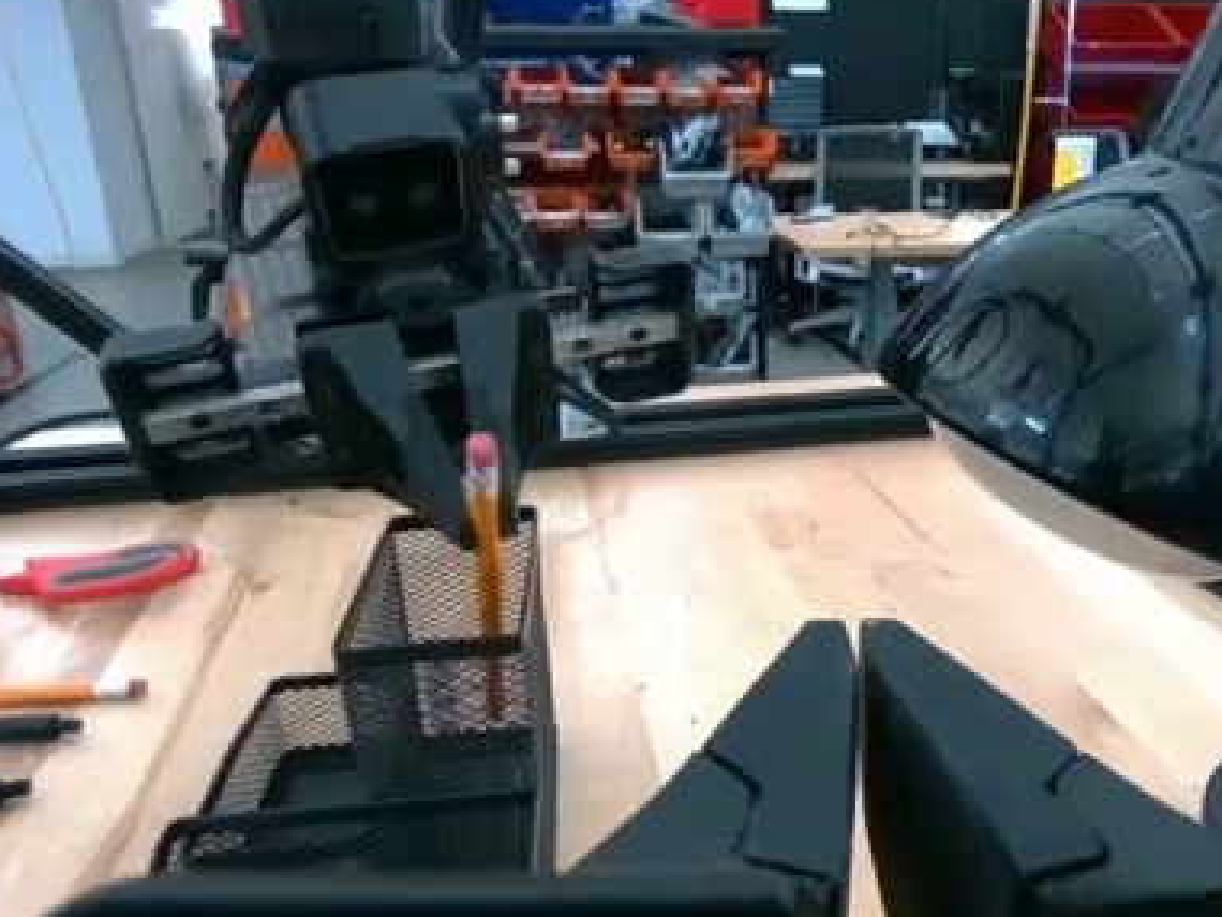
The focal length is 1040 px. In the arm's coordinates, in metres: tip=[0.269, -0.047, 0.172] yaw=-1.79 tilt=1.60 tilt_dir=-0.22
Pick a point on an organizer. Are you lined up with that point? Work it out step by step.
Organizer: pixel (374, 751)
Going straight down, the gripper lands: below the image
Error right in the image ≈ -0.130 m
Error up in the image ≈ 0.182 m
Image right, in the arm's axes = (cos(yaw), sin(yaw)) = (cos(-1.79), sin(-1.79)) = (-0.217, -0.976)
Image up, in the arm's axes = (-sin(yaw), cos(yaw)) = (0.976, -0.217)
Move = error right × image right + error up × image up = -0.130 × (-0.217, -0.976) + 0.182 × (0.976, -0.217) = (0.206, 0.087) m
Goal = tip + move = (0.269, -0.047) + (0.206, 0.087) = (0.475, 0.040) m
Distance to move = √(0.206² + 0.087²) = 0.224 m
Lined up (within 0.02 m)? 0.224 ≥ 0.02, so no
